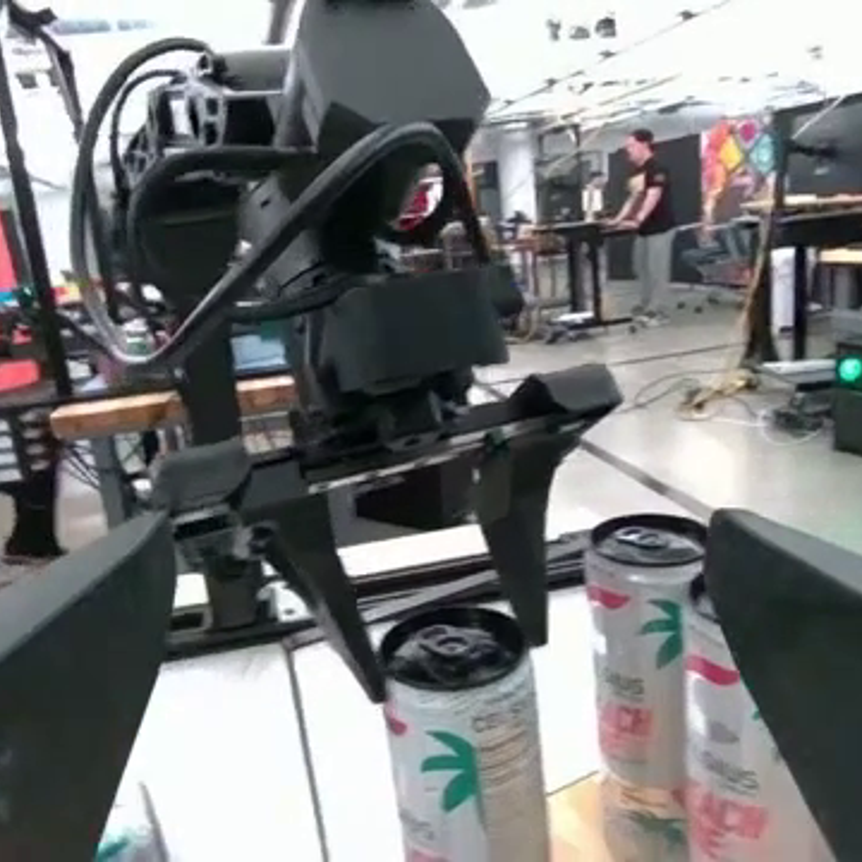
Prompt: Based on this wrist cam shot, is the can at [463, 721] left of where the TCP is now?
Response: no

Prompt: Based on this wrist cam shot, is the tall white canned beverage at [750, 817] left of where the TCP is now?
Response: no

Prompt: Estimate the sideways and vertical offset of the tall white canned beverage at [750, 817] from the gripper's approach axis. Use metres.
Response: right: 0.126 metres, down: 0.173 metres

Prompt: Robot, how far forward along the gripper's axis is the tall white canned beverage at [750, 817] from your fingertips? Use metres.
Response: 0.116 metres

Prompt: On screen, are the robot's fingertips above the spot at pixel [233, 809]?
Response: yes

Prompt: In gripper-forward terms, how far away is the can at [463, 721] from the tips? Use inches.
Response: 4.3 inches

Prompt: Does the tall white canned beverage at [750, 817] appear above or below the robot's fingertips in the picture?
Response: below

